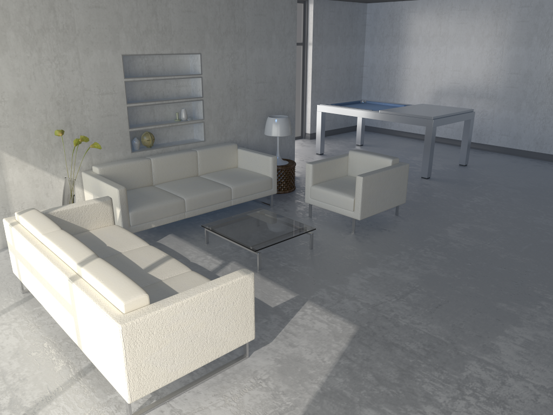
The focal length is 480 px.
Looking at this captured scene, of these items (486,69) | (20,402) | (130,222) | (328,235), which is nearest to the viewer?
(20,402)

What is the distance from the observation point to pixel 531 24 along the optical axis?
7.39 m

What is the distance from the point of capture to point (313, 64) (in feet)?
29.0

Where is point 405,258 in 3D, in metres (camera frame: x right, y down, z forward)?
(1.14, 0.45, 4.22)

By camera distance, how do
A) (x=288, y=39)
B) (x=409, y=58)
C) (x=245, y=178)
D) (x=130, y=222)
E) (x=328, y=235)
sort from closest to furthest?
(x=130, y=222) → (x=328, y=235) → (x=245, y=178) → (x=288, y=39) → (x=409, y=58)

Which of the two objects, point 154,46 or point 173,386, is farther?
point 154,46

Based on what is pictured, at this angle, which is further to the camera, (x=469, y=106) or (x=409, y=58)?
(x=409, y=58)

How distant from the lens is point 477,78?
8173 mm

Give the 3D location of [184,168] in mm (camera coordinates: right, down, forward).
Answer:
(-1009, -429, 5246)

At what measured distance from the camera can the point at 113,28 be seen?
4.59m

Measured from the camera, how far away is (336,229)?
4.86 meters

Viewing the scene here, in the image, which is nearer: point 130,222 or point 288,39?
point 130,222

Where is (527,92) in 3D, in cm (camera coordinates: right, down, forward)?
(401, -184, 764)

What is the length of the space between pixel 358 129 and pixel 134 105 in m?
4.74

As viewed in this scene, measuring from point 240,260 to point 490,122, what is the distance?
19.6ft

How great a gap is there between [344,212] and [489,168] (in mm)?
3554

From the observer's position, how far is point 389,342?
3.05 m

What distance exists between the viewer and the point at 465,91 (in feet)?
27.5

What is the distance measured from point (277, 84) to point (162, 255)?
3.50 metres

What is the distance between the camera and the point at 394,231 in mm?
4823

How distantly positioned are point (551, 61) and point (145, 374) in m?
7.56

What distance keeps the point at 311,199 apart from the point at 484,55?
491 cm

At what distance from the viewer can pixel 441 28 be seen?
27.7 feet
